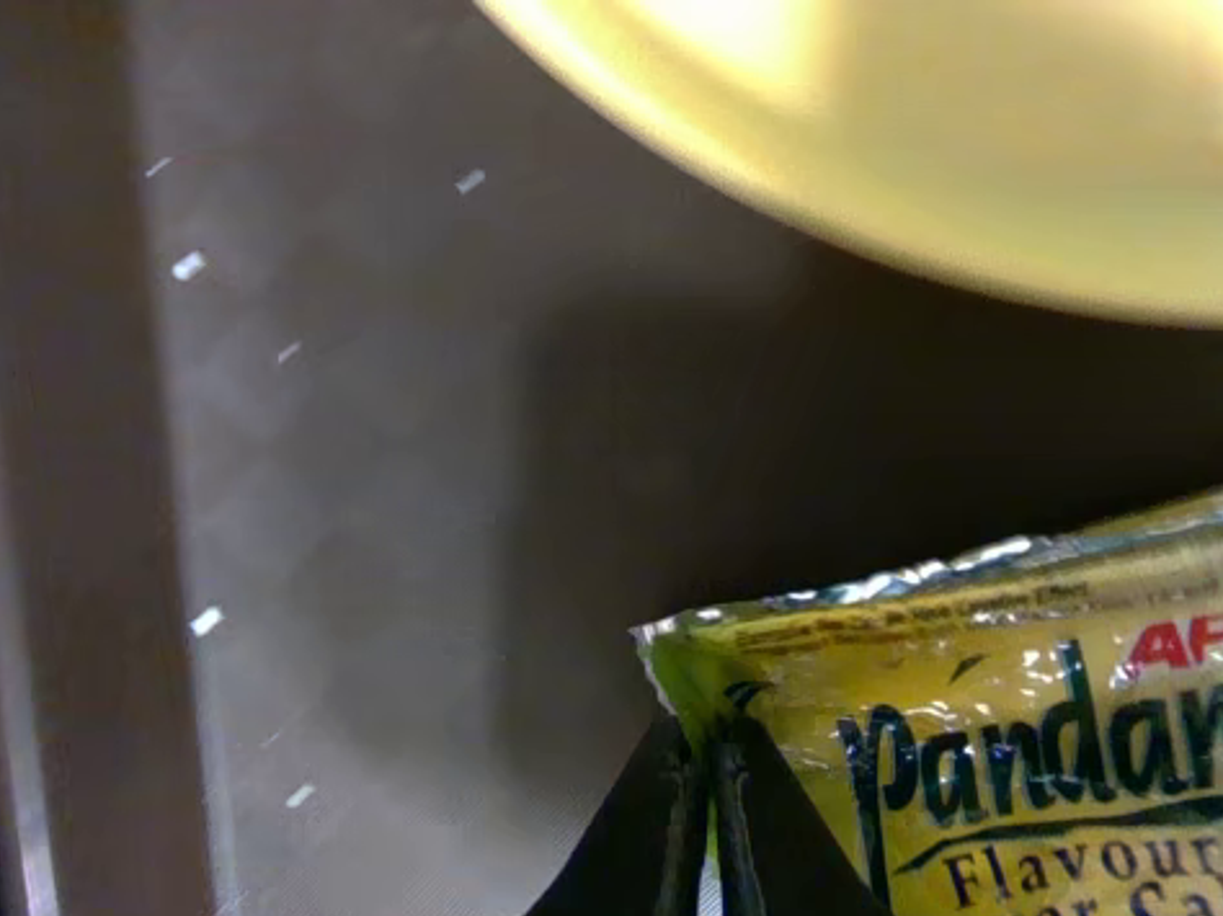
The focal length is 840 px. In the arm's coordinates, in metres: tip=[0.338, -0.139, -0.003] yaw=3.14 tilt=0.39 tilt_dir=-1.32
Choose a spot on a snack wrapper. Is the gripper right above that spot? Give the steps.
Snack wrapper: at (1152, 721)
Spot straight below the gripper: (694, 745)
Error right in the image ~ 0.049 m
Error up in the image ~ 0.008 m
Image right, in the arm's axes = (cos(yaw), sin(yaw)) = (cos(3.14), sin(3.14)) = (-1.000, 0.002)
Image up, in the arm's axes = (-sin(yaw), cos(yaw)) = (-0.002, -1.000)
Move = error right * image right + error up * image up = 0.049 * (-1.000, 0.002) + 0.008 * (-0.002, -1.000) = (-0.049, -0.008) m
Target = tip + move = (0.338, -0.139) + (-0.049, -0.008) = (0.289, -0.147) m
Distance to move = sqrt((-0.049)**2 + (-0.008)**2) = 0.050 m
Lined up (within 0.02 m)? 0.050 >= 0.02, so no
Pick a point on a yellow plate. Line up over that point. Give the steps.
Yellow plate: at (1211, 163)
Spot straight below the gripper: (694, 745)
Error right in the image ~ 0.051 m
Error up in the image ~ 0.065 m
Image right, in the arm's axes = (cos(yaw), sin(yaw)) = (cos(3.14), sin(3.14)) = (-1.000, 0.002)
Image up, in the arm's axes = (-sin(yaw), cos(yaw)) = (-0.002, -1.000)
Move = error right * image right + error up * image up = 0.051 * (-1.000, 0.002) + 0.065 * (-0.002, -1.000) = (-0.051, -0.065) m
Target = tip + move = (0.338, -0.139) + (-0.051, -0.065) = (0.287, -0.204) m
Distance to move = sqrt((-0.051)**2 + (-0.065)**2) = 0.083 m
Lined up already (within 0.02 m)? 0.083 >= 0.02, so no
